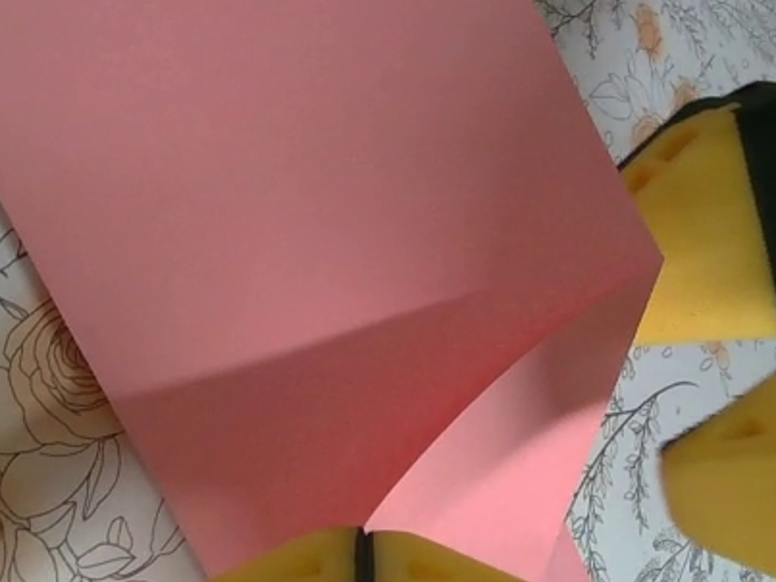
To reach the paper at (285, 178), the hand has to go left.
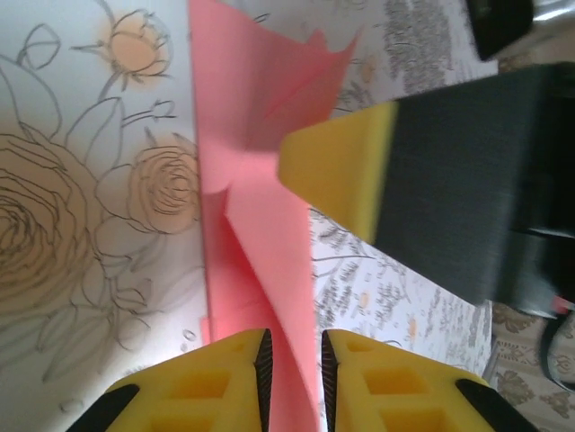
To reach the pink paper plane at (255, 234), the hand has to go left.
